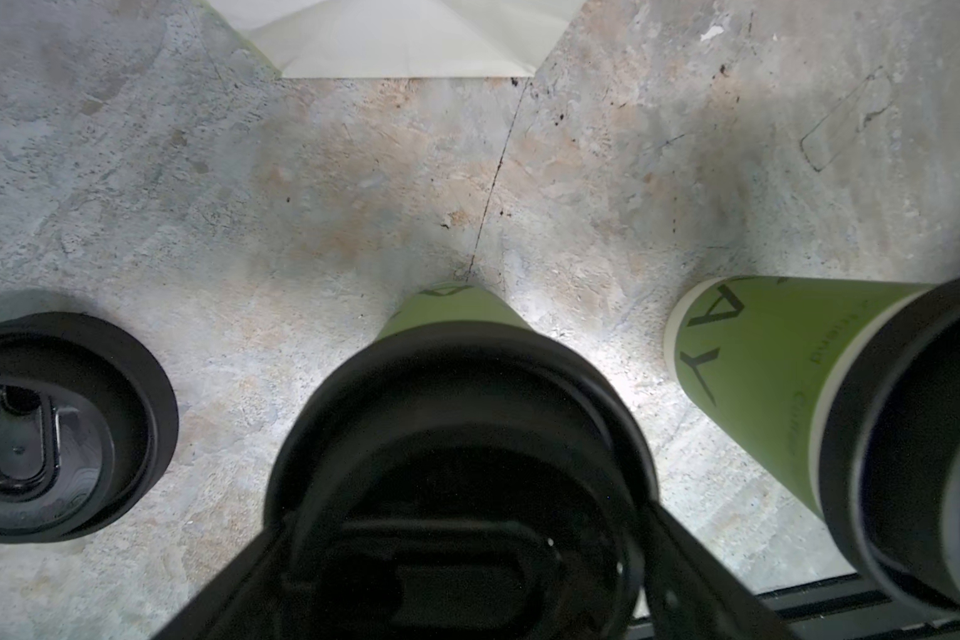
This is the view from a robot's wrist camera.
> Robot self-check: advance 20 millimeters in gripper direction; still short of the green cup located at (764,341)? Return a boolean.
True
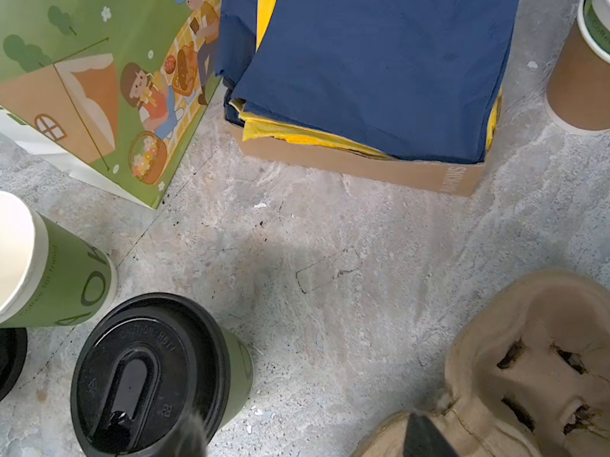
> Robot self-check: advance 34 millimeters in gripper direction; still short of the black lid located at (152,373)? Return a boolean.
True
